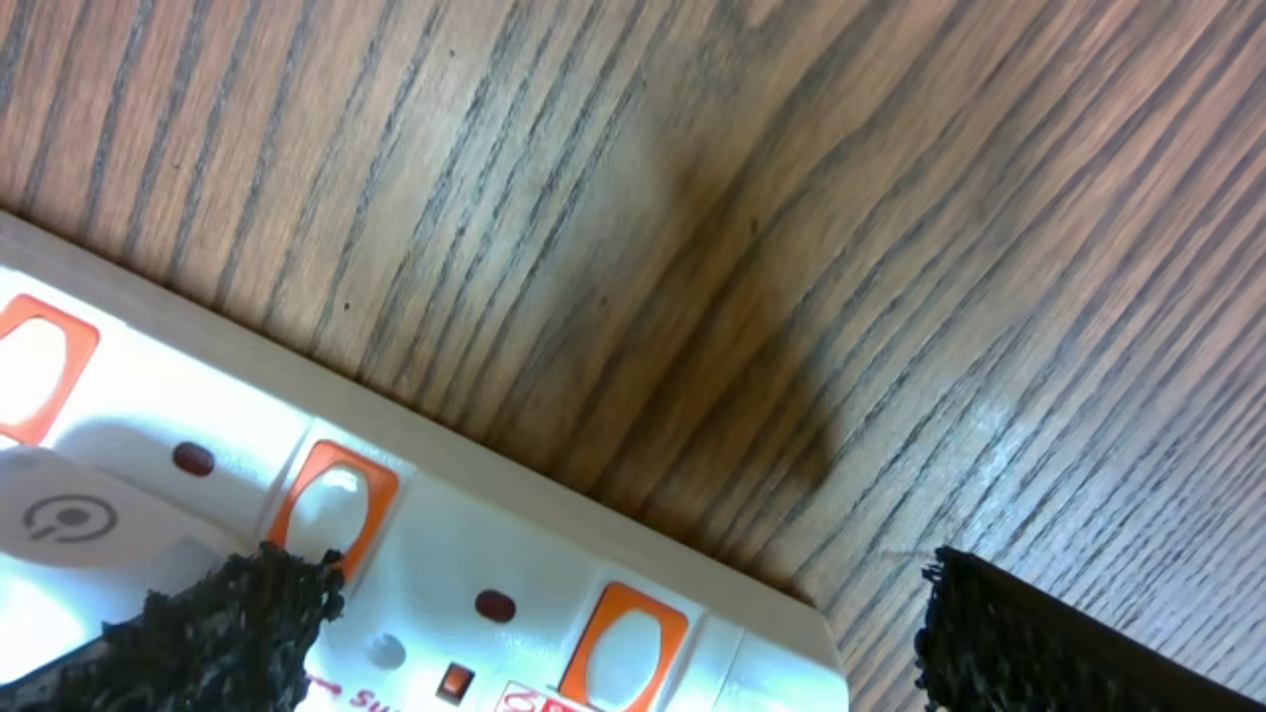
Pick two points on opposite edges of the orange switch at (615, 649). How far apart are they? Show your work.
Actual size ≈ 1.5 cm
Opposite edges: (584, 635), (665, 673)
Size in the image = √((665 - 584)² + (673 - 635)²) = 89 px
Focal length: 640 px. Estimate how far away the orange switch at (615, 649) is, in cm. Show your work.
Depth = focal length × actual size / size in the image = 640 × 1.5 / 89 = 10.8 cm
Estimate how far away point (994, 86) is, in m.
0.103
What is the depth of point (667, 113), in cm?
10.8
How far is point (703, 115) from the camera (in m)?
0.107
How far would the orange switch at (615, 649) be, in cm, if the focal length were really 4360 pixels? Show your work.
Depth = focal length × actual size / size in the image = 4360 × 1.5 / 89 = 73.5 cm
